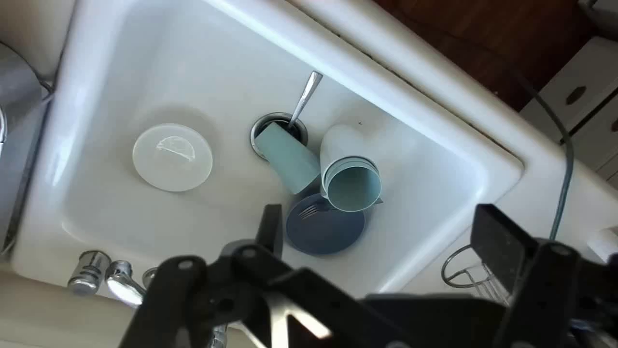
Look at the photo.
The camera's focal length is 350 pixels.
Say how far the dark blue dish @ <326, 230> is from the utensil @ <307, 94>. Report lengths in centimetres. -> approx. 32.0 cm
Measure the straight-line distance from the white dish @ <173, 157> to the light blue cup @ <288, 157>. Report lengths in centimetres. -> approx. 21.9 cm
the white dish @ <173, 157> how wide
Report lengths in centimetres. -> approx. 13.9 cm
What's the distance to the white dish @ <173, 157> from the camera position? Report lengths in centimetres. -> approx. 67.0 cm
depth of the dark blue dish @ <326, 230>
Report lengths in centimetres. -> approx. 80.8 cm
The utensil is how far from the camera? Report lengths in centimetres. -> approx. 64.7 cm
